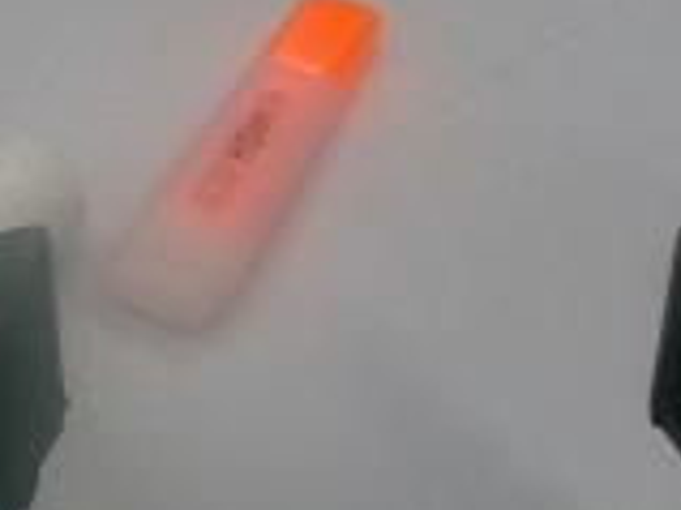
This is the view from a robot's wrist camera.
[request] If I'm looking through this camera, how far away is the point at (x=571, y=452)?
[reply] Roughly 0.184 meters.
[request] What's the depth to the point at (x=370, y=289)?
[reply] Roughly 0.202 meters.
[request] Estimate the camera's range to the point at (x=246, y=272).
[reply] Roughly 0.188 meters.
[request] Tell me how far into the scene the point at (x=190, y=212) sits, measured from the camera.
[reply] Roughly 0.186 meters.
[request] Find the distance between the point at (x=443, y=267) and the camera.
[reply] Roughly 0.211 meters.
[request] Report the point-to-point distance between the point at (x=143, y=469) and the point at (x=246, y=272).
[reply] Roughly 0.046 meters.
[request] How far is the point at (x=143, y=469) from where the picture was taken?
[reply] Roughly 0.161 meters.
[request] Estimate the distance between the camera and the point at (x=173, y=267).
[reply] Roughly 0.178 meters.
